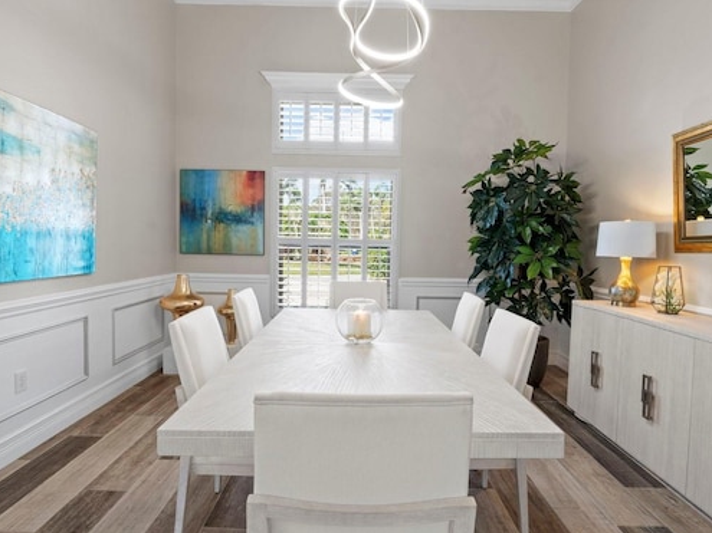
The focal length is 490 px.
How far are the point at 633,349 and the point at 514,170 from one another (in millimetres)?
2413

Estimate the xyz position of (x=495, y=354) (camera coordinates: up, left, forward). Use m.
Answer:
(-0.38, -0.61, 2.14)

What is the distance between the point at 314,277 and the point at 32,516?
3.00m

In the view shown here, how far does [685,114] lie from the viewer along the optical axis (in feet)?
9.63

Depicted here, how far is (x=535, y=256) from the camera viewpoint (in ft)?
12.3

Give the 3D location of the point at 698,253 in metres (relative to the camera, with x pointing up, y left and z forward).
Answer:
(0.08, -1.96, 2.80)

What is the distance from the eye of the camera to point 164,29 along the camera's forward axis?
4292mm

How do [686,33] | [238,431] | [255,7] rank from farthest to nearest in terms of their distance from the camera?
[255,7], [686,33], [238,431]

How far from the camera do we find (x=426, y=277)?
15.4 ft

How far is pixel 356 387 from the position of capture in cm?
157

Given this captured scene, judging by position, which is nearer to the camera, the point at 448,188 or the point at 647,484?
the point at 647,484

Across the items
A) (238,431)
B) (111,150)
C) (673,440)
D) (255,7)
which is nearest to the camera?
(238,431)

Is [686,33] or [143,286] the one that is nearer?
[686,33]

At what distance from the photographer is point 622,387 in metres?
2.76

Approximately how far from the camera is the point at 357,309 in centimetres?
219

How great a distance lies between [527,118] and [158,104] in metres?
3.39

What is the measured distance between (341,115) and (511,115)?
1.62 m

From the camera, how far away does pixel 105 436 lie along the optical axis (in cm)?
289

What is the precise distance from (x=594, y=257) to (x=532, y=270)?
85 cm

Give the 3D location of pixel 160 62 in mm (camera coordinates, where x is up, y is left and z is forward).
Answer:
(1810, 1731, 4228)

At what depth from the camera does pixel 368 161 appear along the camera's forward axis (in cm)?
464

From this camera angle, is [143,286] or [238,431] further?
[143,286]

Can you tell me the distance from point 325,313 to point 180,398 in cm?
125
